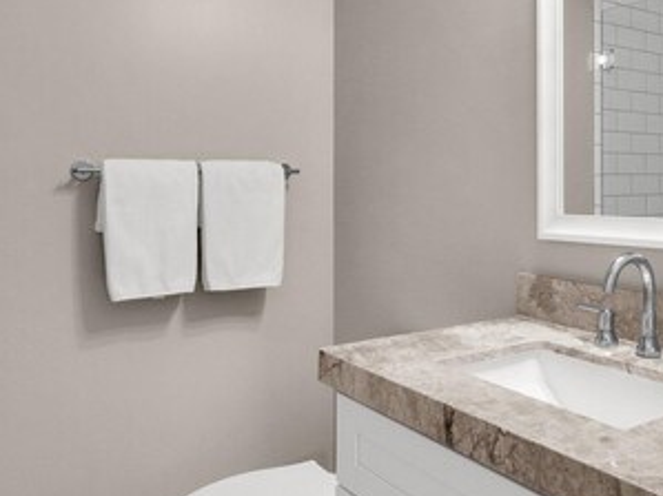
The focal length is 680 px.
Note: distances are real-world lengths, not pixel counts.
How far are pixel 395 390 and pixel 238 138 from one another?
1.30 m

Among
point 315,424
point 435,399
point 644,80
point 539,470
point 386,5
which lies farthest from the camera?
point 315,424

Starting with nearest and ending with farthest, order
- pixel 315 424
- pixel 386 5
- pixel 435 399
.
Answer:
1. pixel 435 399
2. pixel 386 5
3. pixel 315 424

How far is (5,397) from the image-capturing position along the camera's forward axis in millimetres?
1940

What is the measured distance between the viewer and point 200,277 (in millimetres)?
2142

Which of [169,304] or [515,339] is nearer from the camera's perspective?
[515,339]

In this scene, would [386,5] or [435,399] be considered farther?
[386,5]

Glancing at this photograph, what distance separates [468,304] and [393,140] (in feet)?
1.86

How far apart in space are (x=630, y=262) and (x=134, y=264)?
4.37 feet

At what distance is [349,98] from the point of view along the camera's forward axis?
2.22m

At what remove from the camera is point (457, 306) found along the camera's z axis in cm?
178

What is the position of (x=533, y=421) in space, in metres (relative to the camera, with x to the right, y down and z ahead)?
(0.26, 0.22, 0.85)

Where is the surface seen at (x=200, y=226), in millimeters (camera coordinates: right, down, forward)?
(-369, -71, 2083)

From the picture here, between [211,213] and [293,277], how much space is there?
1.30 ft

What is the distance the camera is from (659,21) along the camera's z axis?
3.88ft

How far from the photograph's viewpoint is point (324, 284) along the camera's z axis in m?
2.37

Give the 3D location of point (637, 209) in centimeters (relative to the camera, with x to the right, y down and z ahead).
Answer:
(61, -8, 125)

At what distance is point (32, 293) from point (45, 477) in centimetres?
49

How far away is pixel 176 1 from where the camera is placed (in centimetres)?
203

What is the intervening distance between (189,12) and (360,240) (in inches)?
34.2

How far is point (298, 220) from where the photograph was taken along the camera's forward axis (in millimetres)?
2305

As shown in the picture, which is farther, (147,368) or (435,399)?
(147,368)

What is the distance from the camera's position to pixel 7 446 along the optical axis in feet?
6.40
